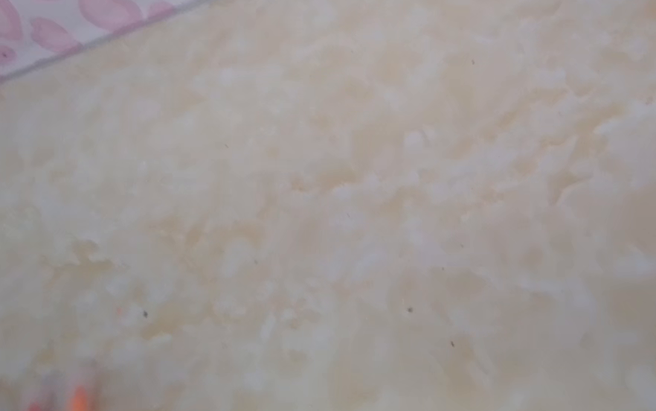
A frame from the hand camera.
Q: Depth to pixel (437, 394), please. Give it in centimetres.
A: 25.5cm
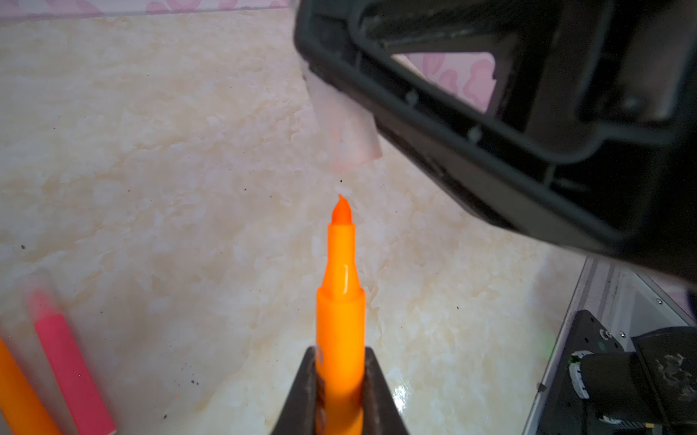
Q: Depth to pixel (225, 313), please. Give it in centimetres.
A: 22.6cm
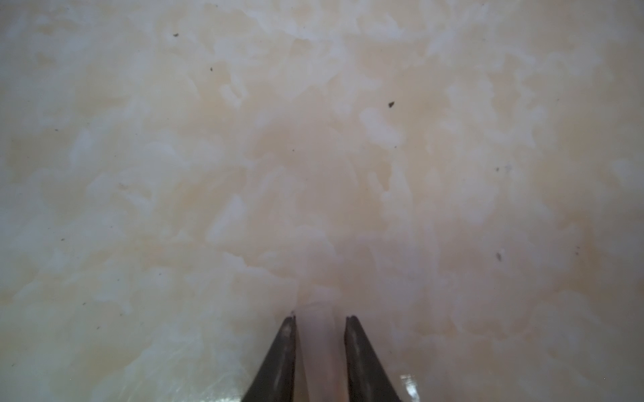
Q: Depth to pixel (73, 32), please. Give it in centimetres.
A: 12.6cm
